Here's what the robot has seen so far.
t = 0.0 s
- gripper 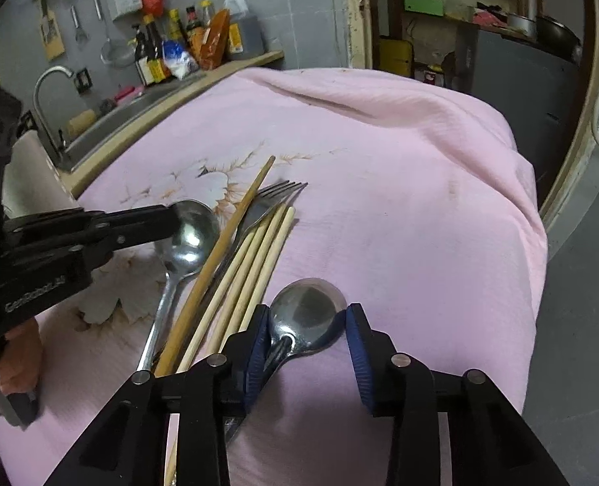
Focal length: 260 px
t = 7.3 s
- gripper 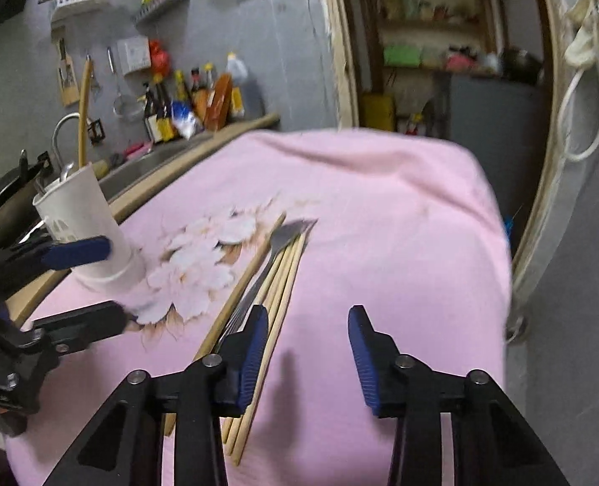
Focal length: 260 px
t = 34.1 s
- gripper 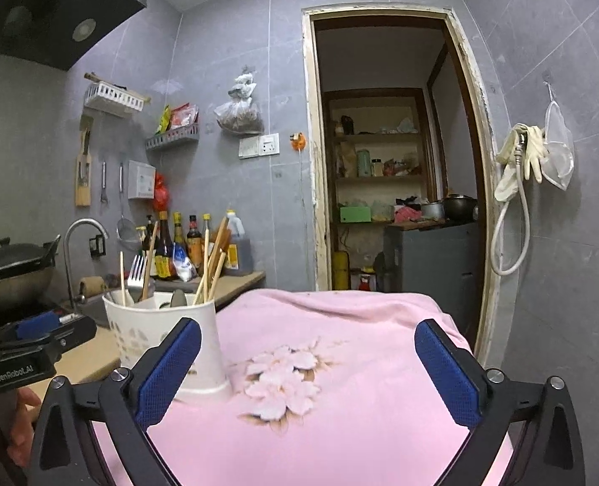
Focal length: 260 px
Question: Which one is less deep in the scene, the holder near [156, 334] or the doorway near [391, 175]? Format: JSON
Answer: {"answer": "holder"}

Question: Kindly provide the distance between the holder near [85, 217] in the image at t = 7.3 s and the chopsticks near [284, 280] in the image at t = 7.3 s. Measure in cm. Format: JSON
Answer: {"answer_cm": 19.3}

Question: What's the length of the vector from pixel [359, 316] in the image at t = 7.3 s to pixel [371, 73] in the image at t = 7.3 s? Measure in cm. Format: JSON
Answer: {"answer_cm": 191.8}

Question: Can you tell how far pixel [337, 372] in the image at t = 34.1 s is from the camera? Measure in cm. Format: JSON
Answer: {"answer_cm": 32.2}

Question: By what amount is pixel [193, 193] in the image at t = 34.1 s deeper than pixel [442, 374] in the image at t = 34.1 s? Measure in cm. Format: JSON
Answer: {"answer_cm": 99.6}

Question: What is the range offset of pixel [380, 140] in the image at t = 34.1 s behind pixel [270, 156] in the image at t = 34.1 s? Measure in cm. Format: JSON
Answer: {"answer_cm": 113.5}

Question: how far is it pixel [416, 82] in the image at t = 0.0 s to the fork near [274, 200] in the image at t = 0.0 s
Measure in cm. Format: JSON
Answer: {"answer_cm": 26.0}

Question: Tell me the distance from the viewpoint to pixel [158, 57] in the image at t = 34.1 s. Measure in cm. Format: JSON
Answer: {"answer_cm": 94.5}

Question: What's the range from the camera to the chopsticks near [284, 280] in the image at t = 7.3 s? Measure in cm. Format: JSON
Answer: {"answer_cm": 20.0}

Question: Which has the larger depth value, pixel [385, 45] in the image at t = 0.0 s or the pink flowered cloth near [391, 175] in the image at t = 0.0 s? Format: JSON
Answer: {"answer": "pixel [385, 45] in the image at t = 0.0 s"}

